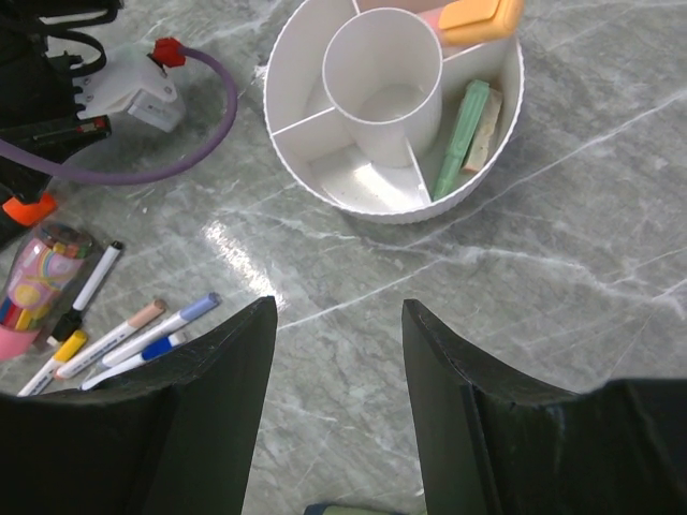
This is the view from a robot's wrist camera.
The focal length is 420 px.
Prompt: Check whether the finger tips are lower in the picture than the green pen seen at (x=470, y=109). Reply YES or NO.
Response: YES

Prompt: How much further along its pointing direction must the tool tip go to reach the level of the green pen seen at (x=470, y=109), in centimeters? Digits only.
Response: 15.8

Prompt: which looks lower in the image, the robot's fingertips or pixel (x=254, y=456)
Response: pixel (x=254, y=456)

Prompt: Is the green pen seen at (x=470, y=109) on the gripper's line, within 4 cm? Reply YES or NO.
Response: NO

